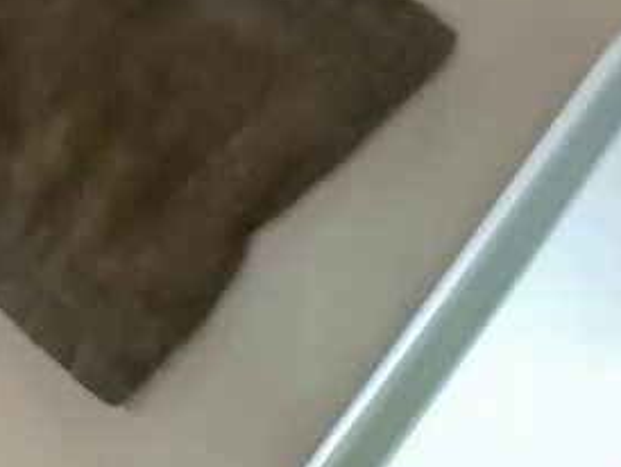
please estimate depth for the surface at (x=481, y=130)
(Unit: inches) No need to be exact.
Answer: Close to 10 in.
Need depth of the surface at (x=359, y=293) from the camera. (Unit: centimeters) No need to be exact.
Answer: About 25 cm from the camera.
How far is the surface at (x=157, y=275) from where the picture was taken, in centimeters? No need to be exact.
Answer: About 24 cm from the camera.
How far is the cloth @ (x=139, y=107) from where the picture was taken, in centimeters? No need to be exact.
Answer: Roughly 27 cm.
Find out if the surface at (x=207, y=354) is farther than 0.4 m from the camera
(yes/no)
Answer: no
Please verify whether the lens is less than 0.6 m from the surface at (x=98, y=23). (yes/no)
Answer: yes
